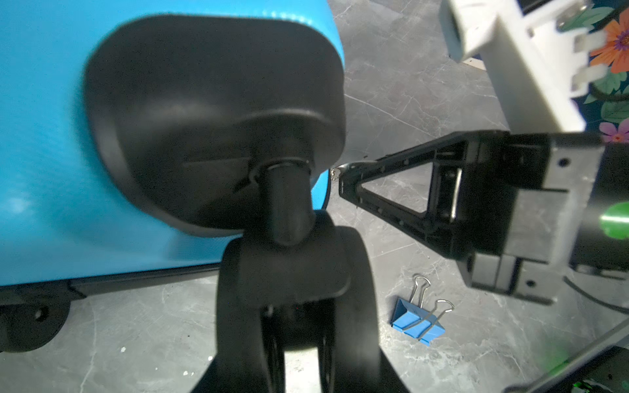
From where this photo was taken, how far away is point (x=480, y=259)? 9.2 centimetres
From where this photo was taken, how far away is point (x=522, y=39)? 9.6 centimetres
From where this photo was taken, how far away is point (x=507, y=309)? 29.8 centimetres
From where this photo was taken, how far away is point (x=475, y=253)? 9.4 centimetres
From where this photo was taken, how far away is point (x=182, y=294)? 25.2 centimetres
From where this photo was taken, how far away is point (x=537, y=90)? 9.5 centimetres
